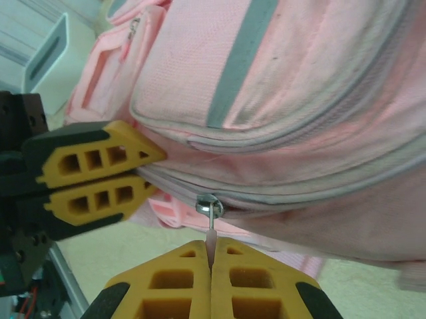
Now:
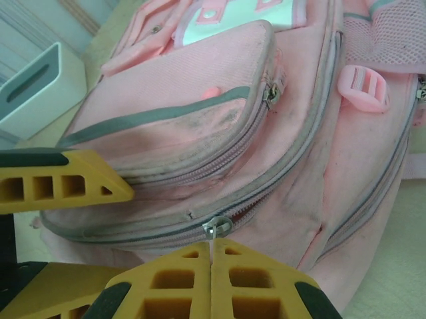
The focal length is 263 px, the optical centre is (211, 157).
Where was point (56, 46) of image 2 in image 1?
[64, 17]
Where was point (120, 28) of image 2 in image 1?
out of view
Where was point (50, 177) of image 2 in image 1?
moved
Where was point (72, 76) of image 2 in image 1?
[81, 45]
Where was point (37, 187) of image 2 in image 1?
moved
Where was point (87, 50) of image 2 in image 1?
[97, 18]
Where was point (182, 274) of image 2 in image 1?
on the gripper
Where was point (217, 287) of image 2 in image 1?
on the gripper
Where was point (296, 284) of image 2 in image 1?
on the gripper
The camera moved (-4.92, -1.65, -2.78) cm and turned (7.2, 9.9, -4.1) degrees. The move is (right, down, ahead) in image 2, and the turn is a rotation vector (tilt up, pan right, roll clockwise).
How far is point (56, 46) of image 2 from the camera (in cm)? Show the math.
Same point in image 1: (64, 17)
Lens distortion: small
Without the rotation = (64, 17) rotated by (-7.2, -9.9, 4.1) degrees = (20, 32)
Shift in x = 20 - 56 = -36 px
Pixels from centre = 20 - 211 = -191 px
Depth = (focal length × move right - pixels from centre × move ahead) / shift = (263 × (-4.92) - (-191) × (-2.78)) / (-36) = (-1293.96 - 530.98) / (-36) = -1824.94 / (-36) = 50.7 cm
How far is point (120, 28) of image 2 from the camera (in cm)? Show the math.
Same point in image 1: out of view, so can't triangulate
Estimated depth ≈ 55.4 cm
